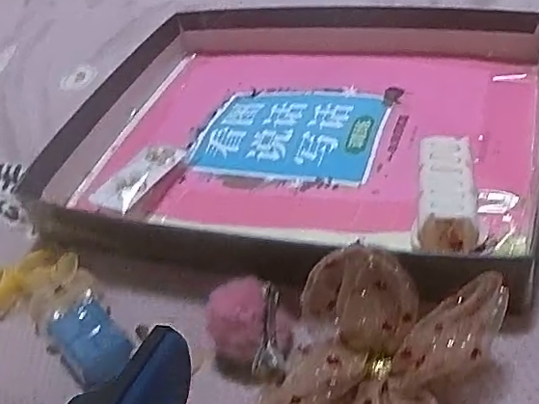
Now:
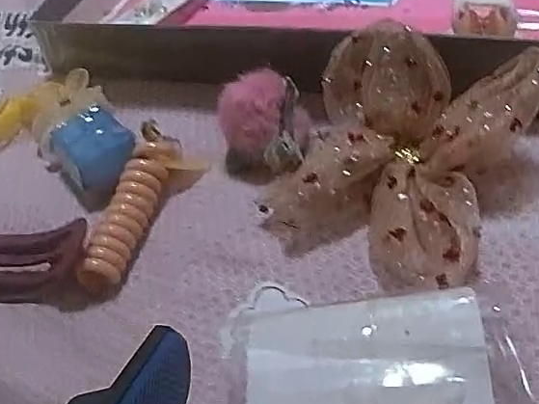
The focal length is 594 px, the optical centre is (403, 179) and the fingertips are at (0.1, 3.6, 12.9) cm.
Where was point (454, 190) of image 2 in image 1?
out of view
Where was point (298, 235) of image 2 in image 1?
out of view
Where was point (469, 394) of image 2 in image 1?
out of view
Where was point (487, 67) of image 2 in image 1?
[451, 284]
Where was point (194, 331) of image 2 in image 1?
out of view
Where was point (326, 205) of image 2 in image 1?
out of view
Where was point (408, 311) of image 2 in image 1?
out of view
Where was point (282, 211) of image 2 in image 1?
out of view
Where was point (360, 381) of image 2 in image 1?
out of view
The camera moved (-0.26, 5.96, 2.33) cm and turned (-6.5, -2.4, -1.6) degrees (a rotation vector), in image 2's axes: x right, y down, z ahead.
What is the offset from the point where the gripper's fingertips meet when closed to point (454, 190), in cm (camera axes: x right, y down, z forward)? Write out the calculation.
Match in image 1: out of view, so can't triangulate
Estimated depth ≈ 20.1 cm
Right of the camera = (x − centre x) × depth ÷ focal length = (454 − 403) × 20.1 ÷ 594 = 1.7 cm
Down from the camera = (y − centre y) × depth ÷ focal length = (190 − 179) × 20.1 ÷ 594 = 0.4 cm
Offset = (right, down, depth) − fingertips = (1.7, 0.4, 20.1) − (0.1, 3.6, 12.9) = (1.6, -3.2, 7.2) cm
Would closing now pinch that exact spot? no
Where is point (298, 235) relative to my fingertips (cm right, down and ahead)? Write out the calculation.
Match in image 1: out of view, so can't triangulate
Estimated depth ≈ 21.5 cm
Right of the camera = (x − centre x) × depth ÷ focal length = (298 − 403) × 21.5 ÷ 594 = -3.8 cm
Down from the camera = (y − centre y) × depth ÷ focal length = (235 − 179) × 21.5 ÷ 594 = 2.0 cm
Offset = (right, down, depth) − fingertips = (-3.8, 2.0, 21.5) − (0.1, 3.6, 12.9) = (-3.9, -1.6, 8.6) cm
Would closing now pinch that exact spot? no
